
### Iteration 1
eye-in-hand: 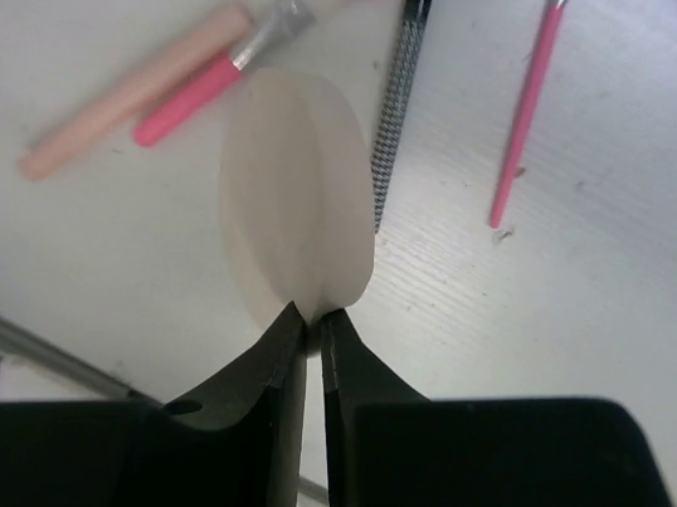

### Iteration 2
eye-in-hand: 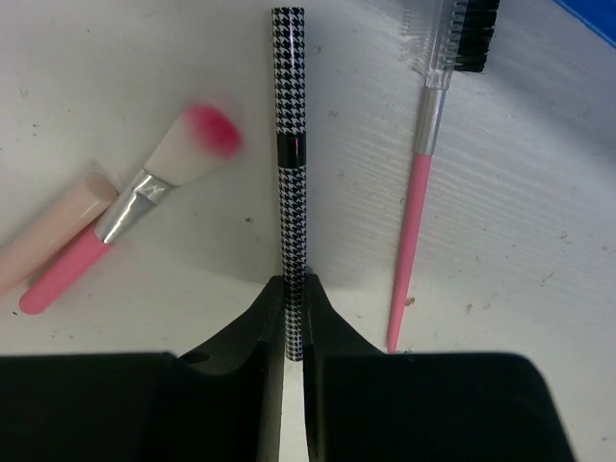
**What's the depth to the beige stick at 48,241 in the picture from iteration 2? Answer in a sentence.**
Its depth is about 145 millimetres.

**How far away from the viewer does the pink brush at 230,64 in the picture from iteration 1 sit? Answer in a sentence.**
That's 189 millimetres.


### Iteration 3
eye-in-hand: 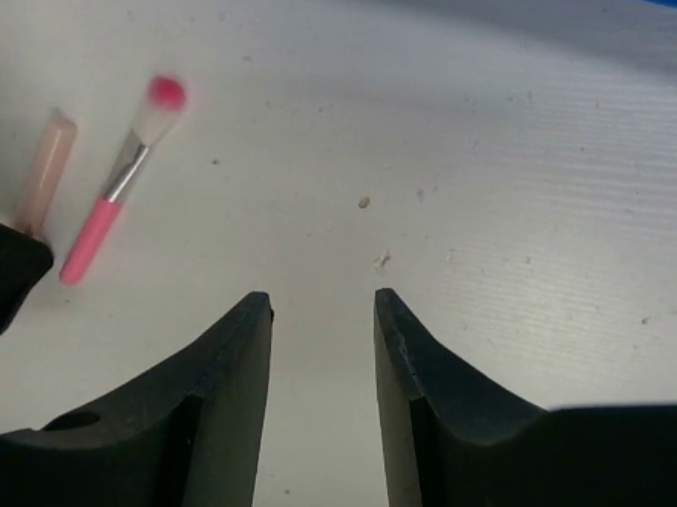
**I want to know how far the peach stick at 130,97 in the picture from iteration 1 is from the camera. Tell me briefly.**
Close to 201 millimetres.

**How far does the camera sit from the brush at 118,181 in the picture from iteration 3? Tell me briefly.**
282 millimetres.

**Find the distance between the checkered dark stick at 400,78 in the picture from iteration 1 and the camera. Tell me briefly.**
Depth: 186 millimetres.

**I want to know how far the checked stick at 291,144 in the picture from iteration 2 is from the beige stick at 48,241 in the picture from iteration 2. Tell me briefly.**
Around 102 millimetres.

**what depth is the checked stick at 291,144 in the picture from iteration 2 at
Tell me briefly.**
Approximately 121 millimetres.

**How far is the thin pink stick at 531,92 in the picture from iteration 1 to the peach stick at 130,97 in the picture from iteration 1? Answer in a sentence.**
It's about 158 millimetres.

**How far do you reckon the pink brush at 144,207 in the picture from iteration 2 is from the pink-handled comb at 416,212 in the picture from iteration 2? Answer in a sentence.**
I get 97 millimetres.

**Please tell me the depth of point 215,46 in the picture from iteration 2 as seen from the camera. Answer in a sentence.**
That's 116 millimetres.

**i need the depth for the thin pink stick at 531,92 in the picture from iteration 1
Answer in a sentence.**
I'd estimate 180 millimetres.

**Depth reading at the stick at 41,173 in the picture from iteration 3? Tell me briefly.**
299 millimetres from the camera.

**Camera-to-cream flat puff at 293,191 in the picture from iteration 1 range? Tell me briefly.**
About 133 millimetres from the camera.

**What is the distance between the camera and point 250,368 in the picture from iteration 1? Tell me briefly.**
Around 93 millimetres.

